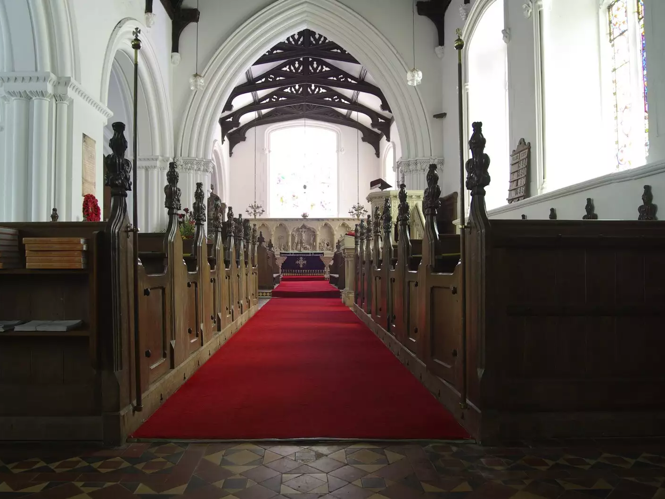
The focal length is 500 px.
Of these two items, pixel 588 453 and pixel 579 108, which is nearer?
pixel 588 453

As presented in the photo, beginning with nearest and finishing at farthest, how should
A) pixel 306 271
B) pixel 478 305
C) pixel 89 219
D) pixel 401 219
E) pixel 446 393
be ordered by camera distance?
pixel 478 305, pixel 446 393, pixel 401 219, pixel 89 219, pixel 306 271

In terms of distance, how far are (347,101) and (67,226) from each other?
15741 mm

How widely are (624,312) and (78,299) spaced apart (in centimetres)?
240

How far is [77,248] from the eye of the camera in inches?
81.6

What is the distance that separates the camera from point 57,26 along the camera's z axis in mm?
5810

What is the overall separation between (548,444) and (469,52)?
27.3 ft

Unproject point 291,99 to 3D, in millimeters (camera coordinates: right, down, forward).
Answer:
(-1344, -4961, 16645)

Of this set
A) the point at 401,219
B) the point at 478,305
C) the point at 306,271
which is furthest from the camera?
the point at 306,271

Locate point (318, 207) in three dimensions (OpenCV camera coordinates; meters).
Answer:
(-0.56, -1.67, 19.95)

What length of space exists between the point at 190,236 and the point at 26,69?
4.20 meters

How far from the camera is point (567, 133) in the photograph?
607 cm

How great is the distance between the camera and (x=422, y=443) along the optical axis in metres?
2.05

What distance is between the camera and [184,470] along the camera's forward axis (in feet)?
5.83

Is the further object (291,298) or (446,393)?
(291,298)

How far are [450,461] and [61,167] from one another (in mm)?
5754

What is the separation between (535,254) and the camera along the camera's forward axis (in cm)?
220

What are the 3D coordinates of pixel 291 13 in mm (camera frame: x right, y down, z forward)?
(-886, -5140, 10974)

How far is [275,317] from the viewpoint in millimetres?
6516

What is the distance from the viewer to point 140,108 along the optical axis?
10.2m

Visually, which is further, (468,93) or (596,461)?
(468,93)

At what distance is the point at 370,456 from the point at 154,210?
9655 millimetres

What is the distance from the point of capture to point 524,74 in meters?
6.68
